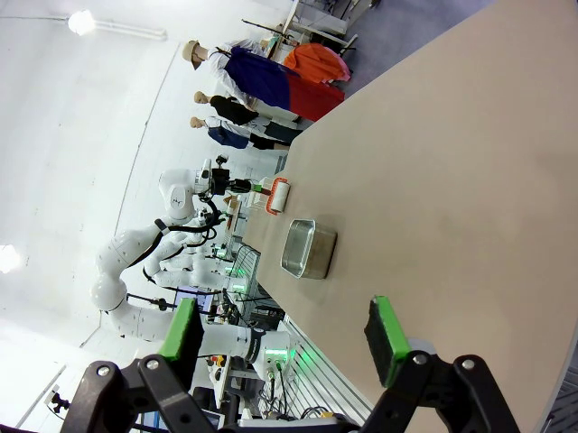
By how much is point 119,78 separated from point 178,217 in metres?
3.97

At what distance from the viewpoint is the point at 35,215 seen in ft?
11.92

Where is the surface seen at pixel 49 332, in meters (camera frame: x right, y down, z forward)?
(-3.459, 1.580, 3.587)

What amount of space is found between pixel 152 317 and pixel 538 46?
1160mm

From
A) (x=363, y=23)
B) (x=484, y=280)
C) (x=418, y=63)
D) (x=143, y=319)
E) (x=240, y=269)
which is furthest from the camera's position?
(x=363, y=23)

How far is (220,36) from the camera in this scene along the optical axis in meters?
3.98

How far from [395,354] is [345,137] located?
0.73 meters

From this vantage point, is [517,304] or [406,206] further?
[406,206]

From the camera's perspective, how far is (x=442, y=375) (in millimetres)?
92

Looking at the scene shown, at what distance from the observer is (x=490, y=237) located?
304 millimetres

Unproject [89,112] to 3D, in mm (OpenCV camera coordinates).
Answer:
(-2778, -1523, 3755)

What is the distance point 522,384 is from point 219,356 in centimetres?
230.2

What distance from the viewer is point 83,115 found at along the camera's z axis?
3727mm

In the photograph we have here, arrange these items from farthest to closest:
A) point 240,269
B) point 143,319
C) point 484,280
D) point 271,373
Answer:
point 240,269 → point 271,373 → point 143,319 → point 484,280

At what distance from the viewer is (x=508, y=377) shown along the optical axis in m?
0.23

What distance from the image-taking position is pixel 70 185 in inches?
149.55

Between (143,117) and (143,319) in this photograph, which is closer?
(143,319)

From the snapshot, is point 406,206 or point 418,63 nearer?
point 406,206

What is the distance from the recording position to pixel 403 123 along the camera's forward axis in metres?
0.53

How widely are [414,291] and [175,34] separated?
480.1 centimetres

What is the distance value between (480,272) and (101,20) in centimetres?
524.9

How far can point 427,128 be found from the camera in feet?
1.51

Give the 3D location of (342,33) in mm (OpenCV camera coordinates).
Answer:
(685, -2482, 3781)
